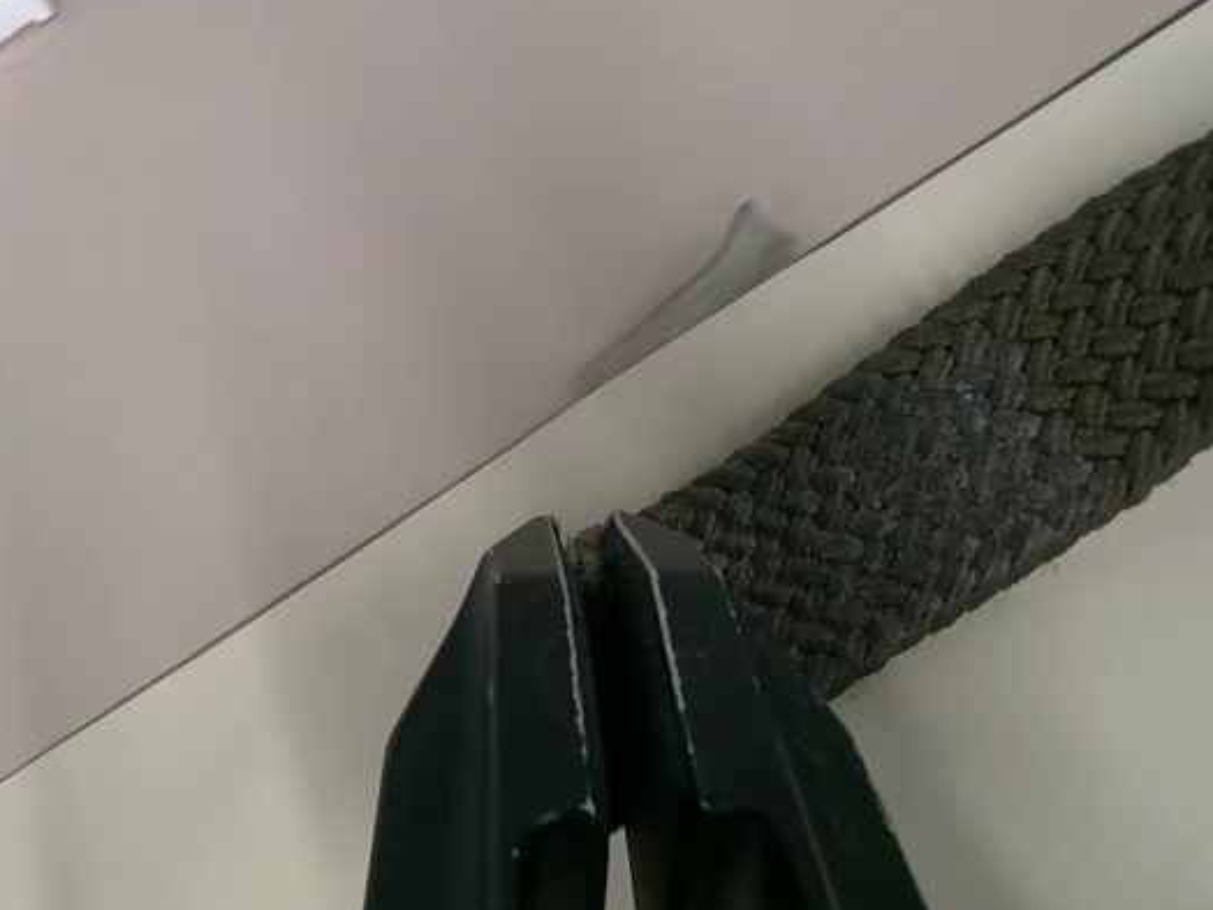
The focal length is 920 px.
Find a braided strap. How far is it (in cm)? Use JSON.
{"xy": [1070, 380], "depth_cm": 9.6}
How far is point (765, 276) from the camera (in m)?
0.128
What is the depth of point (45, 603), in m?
0.163
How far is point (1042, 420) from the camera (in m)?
0.096
